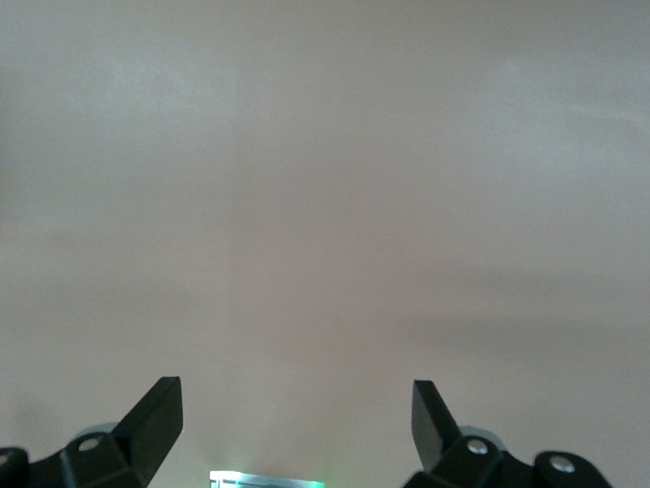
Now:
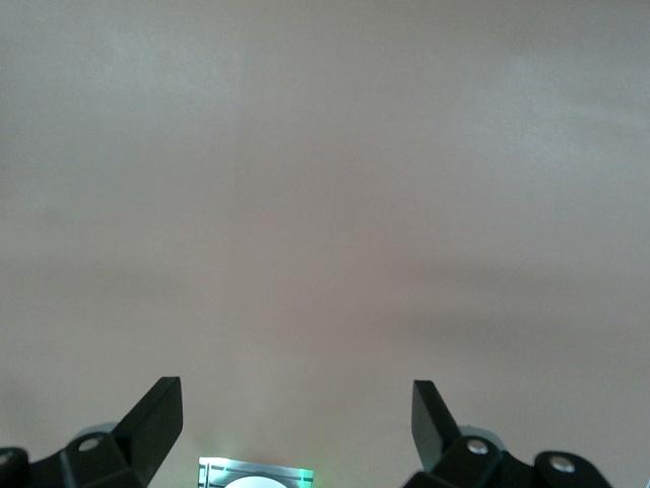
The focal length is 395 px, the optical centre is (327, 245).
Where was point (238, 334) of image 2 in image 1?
[243, 347]
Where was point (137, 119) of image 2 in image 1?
[138, 140]
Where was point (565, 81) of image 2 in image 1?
[556, 81]
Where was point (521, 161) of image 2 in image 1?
[516, 162]
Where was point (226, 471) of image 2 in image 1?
[238, 484]
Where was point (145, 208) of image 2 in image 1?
[148, 226]
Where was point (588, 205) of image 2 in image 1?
[589, 203]
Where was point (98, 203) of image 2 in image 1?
[103, 223]
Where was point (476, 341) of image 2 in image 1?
[482, 345]
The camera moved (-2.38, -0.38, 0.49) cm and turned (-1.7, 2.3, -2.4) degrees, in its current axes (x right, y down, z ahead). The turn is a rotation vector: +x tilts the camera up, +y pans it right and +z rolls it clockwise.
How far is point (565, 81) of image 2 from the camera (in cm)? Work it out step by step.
In image 1: (556, 81)
Lens distortion: small
Corrected for the turn = (556, 81) rotated by (1.7, -2.3, 2.4) degrees = (545, 80)
Parallax in x = 545 - 565 = -20 px
Pixels from centre = 545 - 327 = 218 px
Depth = (focal length * move right - pixels from centre * move ahead) / parallax = (395 * (-2.38) - 218 * 0.49) / (-20) = (-940.1 - 106.82) / (-20) = -1046.92 / (-20) = 52.3 cm
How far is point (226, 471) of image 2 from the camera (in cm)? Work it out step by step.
In image 1: (238, 484)
Lens distortion: small
Corrected for the turn = (238, 484) rotated by (1.7, -2.3, 2.4) degrees = (213, 466)
Parallax in x = 213 - 226 = -13 px
Pixels from centre = 213 - 327 = -114 px
Depth = (focal length * move right - pixels from centre * move ahead) / parallax = (395 * (-2.38) - (-114) * 0.49) / (-13) = (-940.1 - (-55.86)) / (-13) = -884.24 / (-13) = 68.0 cm
